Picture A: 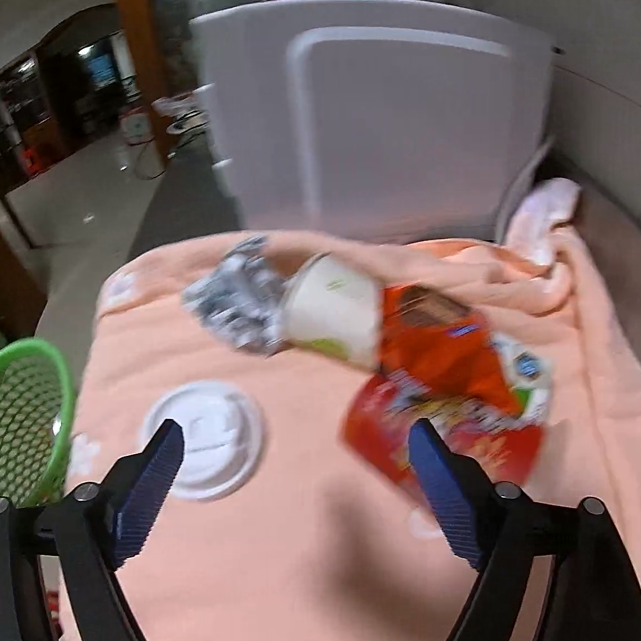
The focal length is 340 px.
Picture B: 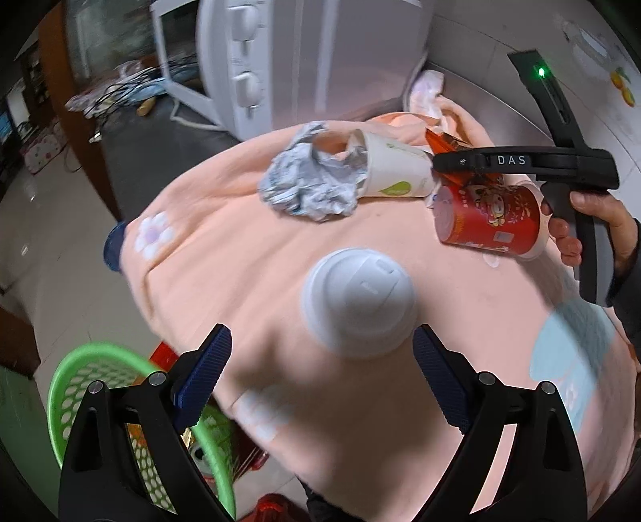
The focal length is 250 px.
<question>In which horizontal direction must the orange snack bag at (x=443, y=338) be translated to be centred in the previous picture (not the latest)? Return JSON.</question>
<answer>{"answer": "left"}</answer>
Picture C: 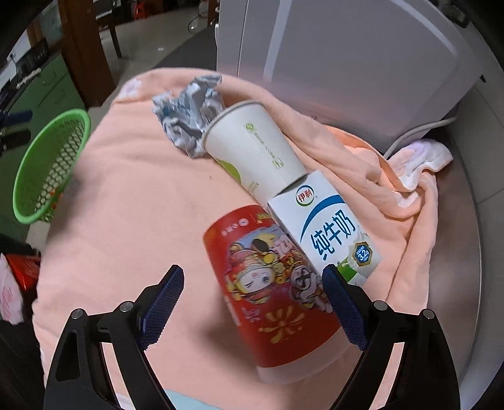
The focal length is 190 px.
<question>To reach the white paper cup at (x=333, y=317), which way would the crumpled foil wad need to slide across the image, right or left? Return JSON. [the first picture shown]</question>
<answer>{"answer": "right"}</answer>
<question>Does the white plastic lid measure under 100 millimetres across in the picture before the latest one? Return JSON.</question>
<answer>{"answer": true}</answer>
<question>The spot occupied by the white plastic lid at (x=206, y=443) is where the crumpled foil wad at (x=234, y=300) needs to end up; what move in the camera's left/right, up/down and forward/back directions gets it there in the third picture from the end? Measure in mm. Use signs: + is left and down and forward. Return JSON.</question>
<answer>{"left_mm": 12, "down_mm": 96, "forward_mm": -43}</answer>
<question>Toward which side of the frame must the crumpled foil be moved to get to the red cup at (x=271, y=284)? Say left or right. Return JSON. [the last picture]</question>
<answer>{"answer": "right"}</answer>
